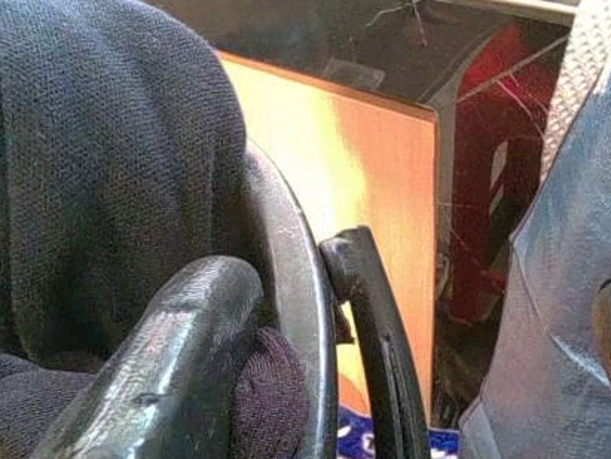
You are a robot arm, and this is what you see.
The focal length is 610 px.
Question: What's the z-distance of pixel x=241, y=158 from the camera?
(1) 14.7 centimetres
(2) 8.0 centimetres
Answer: (1)

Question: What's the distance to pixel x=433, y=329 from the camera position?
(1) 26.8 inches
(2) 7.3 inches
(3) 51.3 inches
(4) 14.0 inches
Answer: (1)

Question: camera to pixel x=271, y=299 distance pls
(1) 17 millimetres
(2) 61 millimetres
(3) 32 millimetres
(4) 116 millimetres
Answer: (4)

